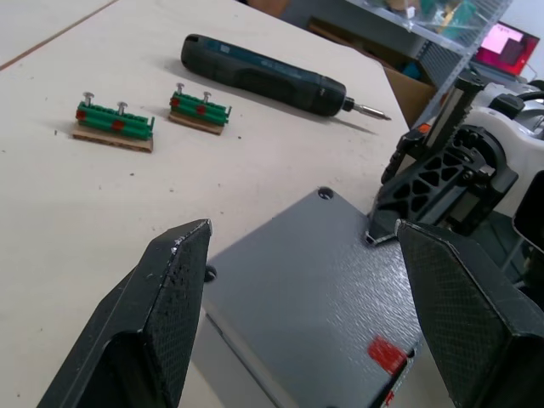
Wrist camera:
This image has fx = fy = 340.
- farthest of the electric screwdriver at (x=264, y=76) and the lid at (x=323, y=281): The electric screwdriver
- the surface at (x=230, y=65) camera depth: 317mm
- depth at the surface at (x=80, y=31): 317mm
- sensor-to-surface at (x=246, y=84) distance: 332mm
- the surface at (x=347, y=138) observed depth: 360mm
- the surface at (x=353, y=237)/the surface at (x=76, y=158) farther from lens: The surface at (x=76, y=158)
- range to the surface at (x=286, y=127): 329mm
